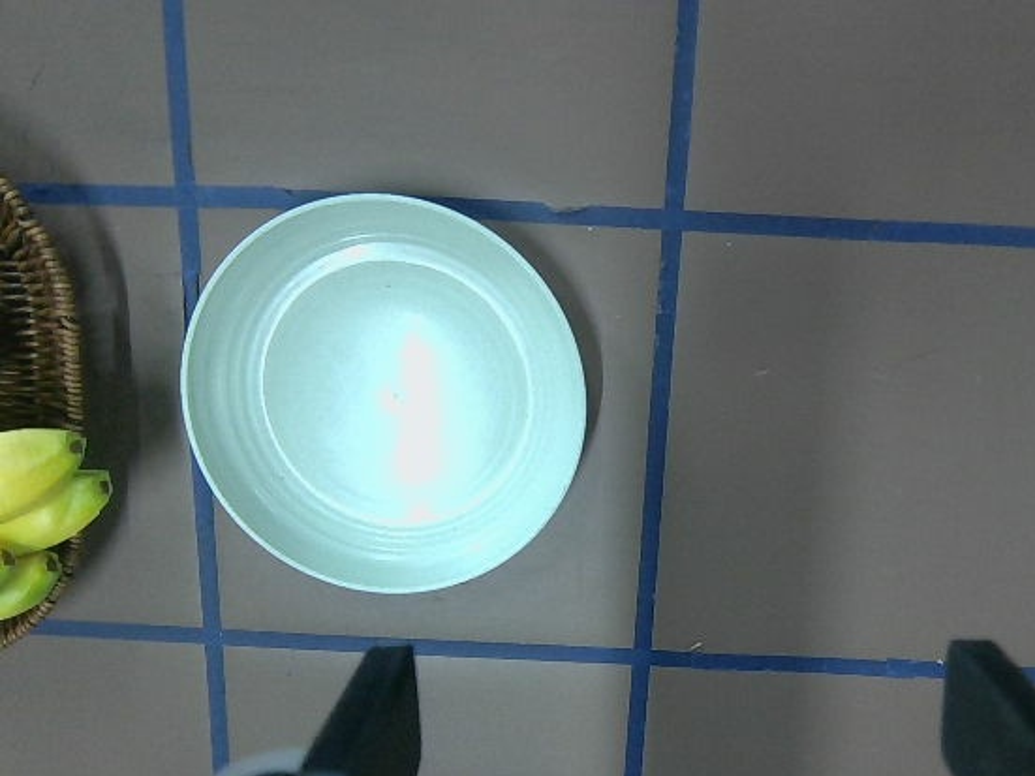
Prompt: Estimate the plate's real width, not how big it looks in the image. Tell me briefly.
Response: That'd be about 0.196 meters.

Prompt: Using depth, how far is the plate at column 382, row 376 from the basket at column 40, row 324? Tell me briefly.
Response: Straight line: 0.169 meters.

